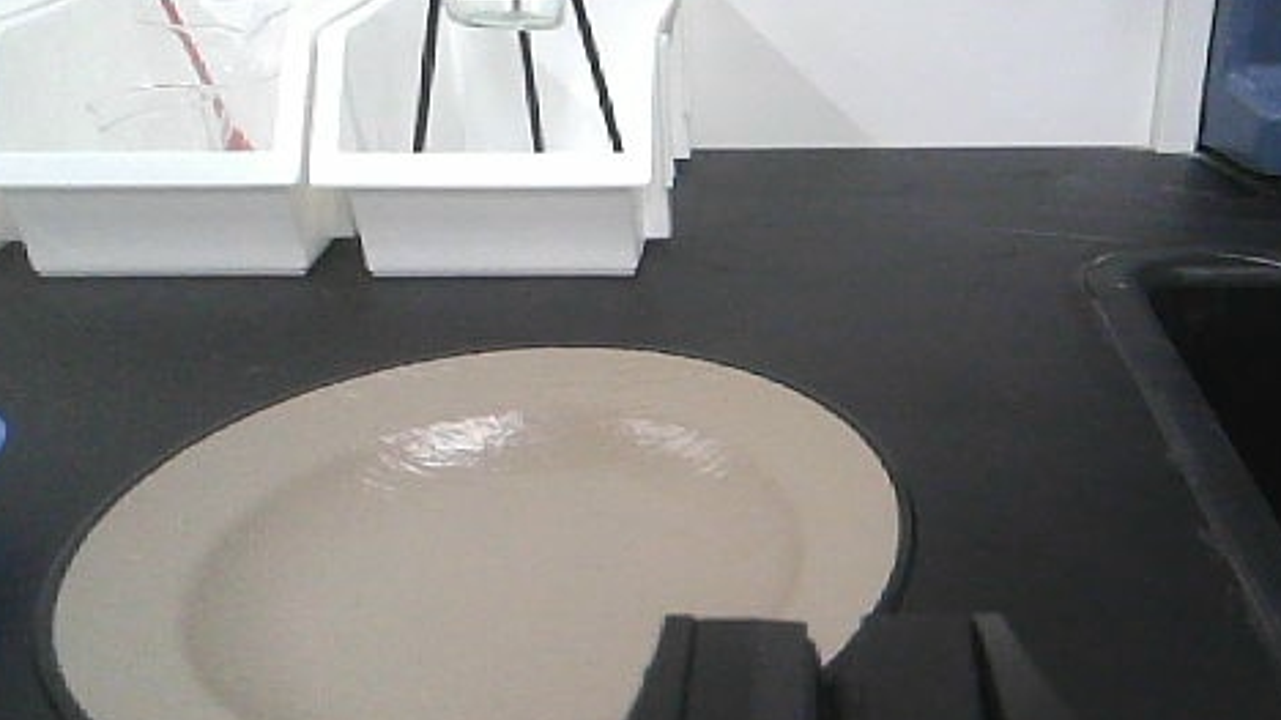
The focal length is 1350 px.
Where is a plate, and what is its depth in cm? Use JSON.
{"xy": [458, 570], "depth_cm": 39.8}
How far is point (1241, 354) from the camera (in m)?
0.676
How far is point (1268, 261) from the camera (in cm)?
67.8
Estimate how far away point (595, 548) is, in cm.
40.5
